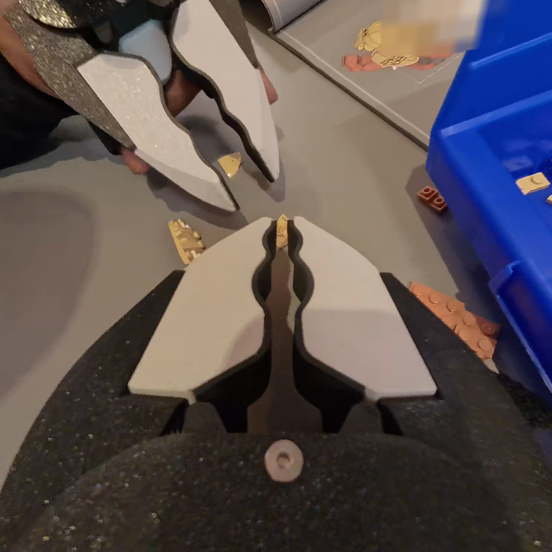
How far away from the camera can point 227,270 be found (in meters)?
0.096

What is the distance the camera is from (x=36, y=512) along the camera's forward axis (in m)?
0.052

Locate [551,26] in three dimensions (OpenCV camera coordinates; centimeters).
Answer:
(8.9, -8.1, 9.1)

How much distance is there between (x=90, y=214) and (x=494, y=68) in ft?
0.843

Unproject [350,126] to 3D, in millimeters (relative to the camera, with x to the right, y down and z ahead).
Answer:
(50, -101, 200)

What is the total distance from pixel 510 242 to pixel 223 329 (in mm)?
99

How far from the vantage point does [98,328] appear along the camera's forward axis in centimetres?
20.0

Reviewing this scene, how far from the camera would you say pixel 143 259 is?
0.210 metres

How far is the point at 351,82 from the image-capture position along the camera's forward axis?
208 millimetres

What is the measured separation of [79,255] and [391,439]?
0.778 feet

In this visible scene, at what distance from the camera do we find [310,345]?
0.247ft

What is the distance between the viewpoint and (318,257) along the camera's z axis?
10.1 cm

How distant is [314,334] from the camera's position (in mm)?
78

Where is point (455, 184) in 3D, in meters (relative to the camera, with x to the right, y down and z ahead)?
(0.073, -0.038, 0.123)

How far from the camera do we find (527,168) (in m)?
0.151

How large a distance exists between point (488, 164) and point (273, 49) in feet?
0.711
